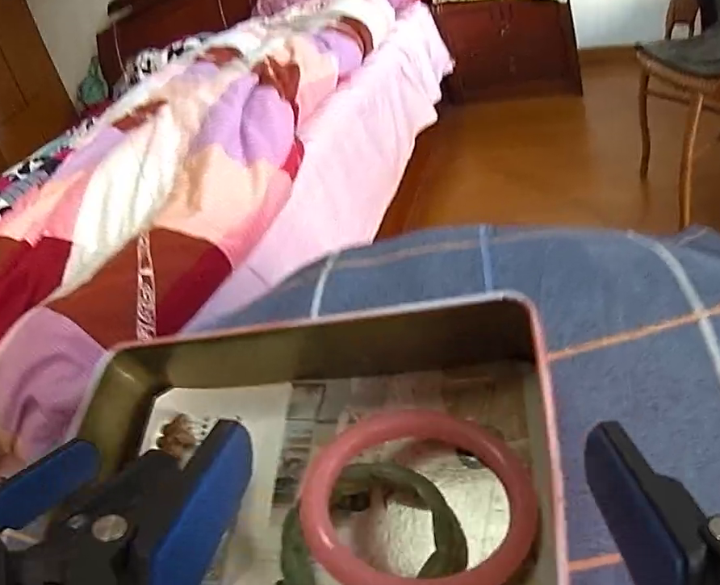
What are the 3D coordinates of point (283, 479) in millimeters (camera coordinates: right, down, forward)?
(-33, 78, 196)

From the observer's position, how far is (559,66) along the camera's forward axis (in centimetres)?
165.6

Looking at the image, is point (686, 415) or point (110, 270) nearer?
point (686, 415)

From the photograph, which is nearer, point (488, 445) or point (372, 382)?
point (488, 445)

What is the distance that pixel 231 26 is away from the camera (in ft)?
6.74

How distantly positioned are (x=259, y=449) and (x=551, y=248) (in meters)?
0.17

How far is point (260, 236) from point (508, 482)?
0.59 meters

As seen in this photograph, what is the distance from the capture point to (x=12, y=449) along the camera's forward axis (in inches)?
18.58

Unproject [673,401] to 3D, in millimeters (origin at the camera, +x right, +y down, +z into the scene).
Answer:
(119, 42, 158)

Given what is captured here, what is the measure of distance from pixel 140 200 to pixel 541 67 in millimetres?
1604

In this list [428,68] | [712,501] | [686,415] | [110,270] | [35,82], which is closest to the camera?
[712,501]

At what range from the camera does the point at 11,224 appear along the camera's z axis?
2.424ft

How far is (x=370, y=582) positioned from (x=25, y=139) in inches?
137.60

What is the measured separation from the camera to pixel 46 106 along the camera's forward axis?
8.941 feet

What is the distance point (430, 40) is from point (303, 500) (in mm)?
1770

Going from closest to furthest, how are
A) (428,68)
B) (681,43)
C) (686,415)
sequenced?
(686,415)
(681,43)
(428,68)

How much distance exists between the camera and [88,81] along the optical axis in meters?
2.50

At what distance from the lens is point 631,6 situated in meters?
1.66

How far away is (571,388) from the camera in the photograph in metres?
0.18

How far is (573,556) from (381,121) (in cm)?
116.7

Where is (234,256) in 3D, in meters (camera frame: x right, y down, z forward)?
(-0.165, -0.047, 0.633)

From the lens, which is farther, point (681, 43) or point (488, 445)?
point (681, 43)

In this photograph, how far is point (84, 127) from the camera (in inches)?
69.00
